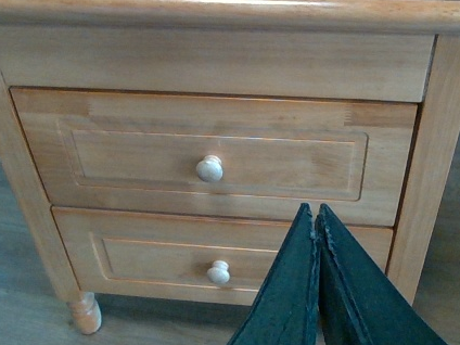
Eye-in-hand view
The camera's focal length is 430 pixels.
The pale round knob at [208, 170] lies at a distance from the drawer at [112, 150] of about 10.2 cm.
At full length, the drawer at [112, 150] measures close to 37.0 cm.
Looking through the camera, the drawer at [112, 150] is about 42.3 cm away.
